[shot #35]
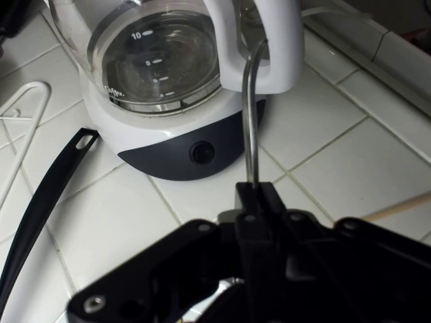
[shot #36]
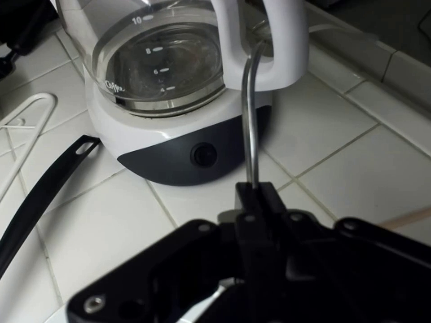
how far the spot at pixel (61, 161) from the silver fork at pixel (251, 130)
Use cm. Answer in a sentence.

The straight-line distance between the spot at pixel (61, 161) and the silver fork at pixel (251, 130) is 22.1 cm.

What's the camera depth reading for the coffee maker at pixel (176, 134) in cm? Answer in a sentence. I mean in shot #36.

Measured from the camera, the coffee maker at pixel (176, 134) is 28.6 cm away.

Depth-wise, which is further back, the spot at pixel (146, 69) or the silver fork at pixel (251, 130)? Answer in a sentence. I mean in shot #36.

Of the pair the spot at pixel (146, 69) and the silver fork at pixel (251, 130), the one farther out is the spot at pixel (146, 69).

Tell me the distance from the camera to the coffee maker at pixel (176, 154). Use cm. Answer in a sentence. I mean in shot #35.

The camera's distance to the coffee maker at pixel (176, 154) comes out to 30.3 cm.

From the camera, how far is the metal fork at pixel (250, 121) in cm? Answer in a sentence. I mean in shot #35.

The camera is separated from the metal fork at pixel (250, 121) by 17.9 cm.

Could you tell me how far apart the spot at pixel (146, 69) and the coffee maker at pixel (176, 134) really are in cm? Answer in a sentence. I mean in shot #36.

The direct distance between the spot at pixel (146, 69) and the coffee maker at pixel (176, 134) works out to 5.9 cm.

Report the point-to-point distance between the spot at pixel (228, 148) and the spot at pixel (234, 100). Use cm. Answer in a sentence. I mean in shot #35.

Measured point to point, the spot at pixel (228, 148) and the spot at pixel (234, 100) are 4.5 cm apart.

